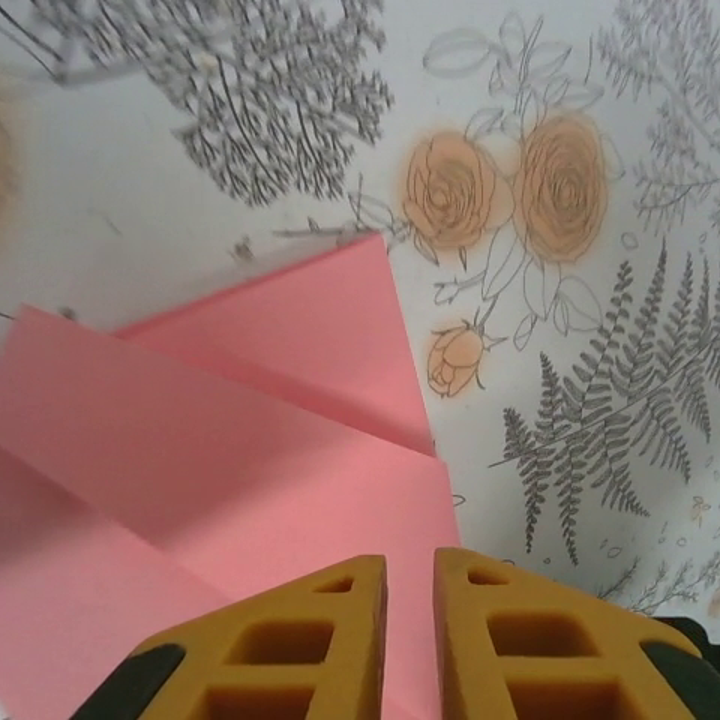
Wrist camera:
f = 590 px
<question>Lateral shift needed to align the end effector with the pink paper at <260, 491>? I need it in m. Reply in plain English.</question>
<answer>The lateral move that lines the hand up with the pink paper at <260, 491> is 0.030 m left.</answer>
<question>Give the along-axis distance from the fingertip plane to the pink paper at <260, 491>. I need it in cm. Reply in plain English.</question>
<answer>Projected onto the approach axis, the distance from the fingertips to the pink paper at <260, 491> comes to 2.7 cm.</answer>
